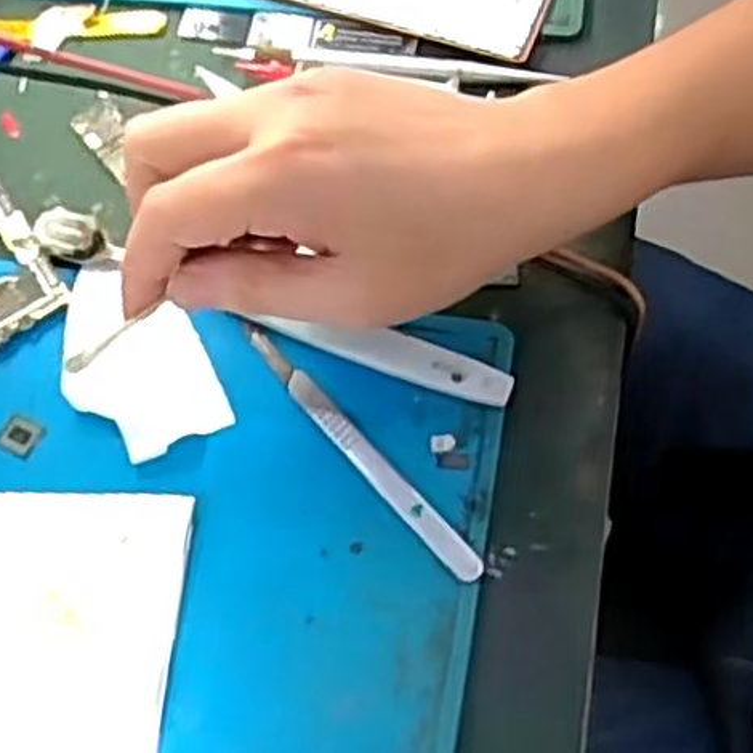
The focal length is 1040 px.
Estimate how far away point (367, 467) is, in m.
0.357
